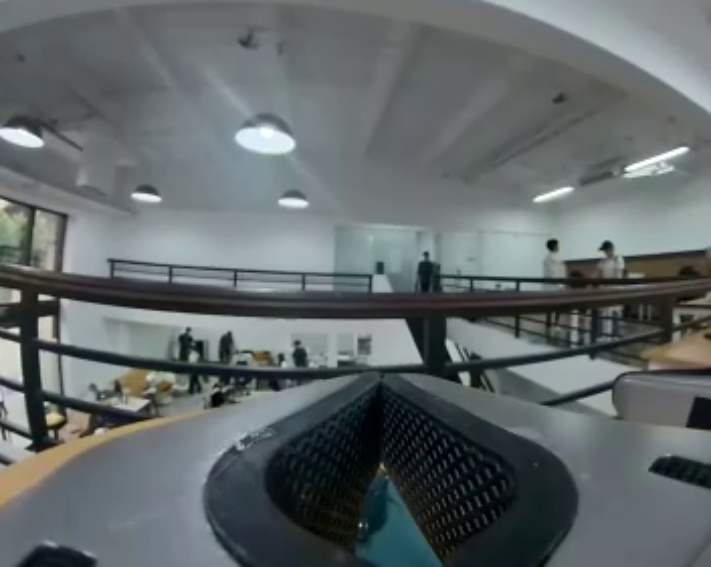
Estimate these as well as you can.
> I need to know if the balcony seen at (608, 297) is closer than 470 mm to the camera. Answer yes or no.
no
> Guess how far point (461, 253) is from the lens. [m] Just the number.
6.34
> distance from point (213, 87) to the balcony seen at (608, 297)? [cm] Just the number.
454
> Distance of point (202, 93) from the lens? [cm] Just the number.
343
